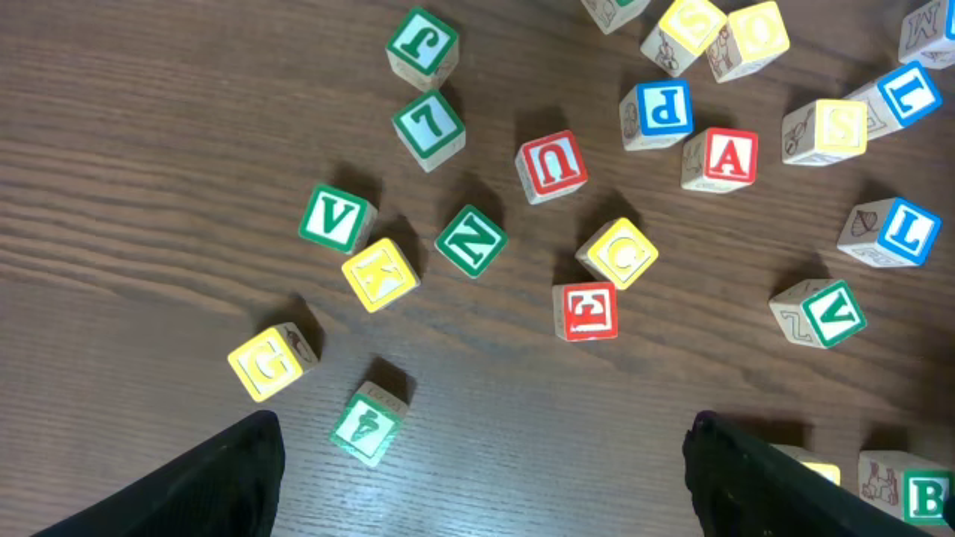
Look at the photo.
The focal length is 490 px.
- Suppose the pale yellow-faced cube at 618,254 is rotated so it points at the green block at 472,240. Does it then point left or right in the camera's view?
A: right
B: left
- B: left
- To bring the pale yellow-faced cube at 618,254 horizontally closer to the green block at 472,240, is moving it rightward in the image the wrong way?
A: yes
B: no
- A: yes
